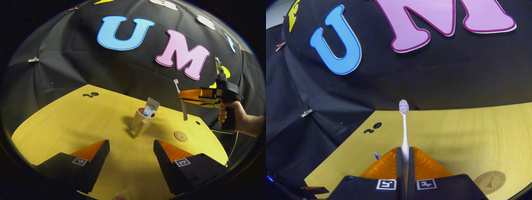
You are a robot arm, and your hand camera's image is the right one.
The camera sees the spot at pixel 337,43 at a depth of 0.377 m.
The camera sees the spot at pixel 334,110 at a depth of 0.763 m.
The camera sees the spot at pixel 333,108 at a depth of 0.760 m.
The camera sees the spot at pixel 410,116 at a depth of 0.571 m.
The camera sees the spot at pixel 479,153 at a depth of 0.250 m.
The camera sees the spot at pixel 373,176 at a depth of 0.076 m.
